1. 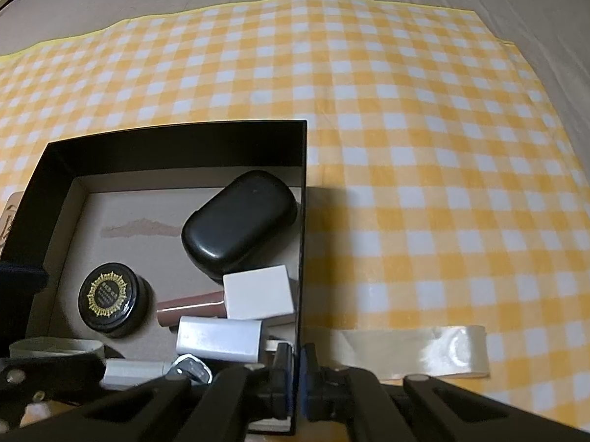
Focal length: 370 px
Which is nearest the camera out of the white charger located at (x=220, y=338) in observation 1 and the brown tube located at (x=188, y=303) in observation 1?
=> the white charger
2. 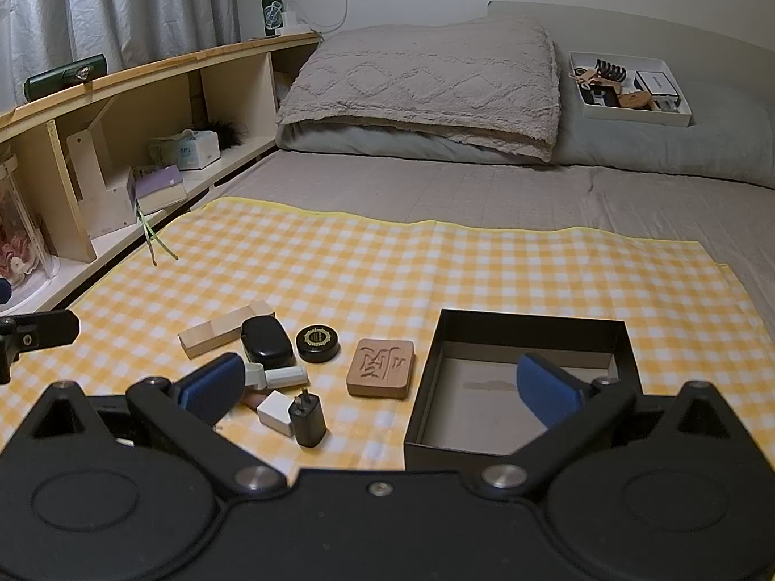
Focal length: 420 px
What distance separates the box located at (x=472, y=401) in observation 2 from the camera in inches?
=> 15.8 inches
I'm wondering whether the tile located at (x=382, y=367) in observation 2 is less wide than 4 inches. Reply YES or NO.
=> YES
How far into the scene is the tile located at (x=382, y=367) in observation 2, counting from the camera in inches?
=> 17.2 inches
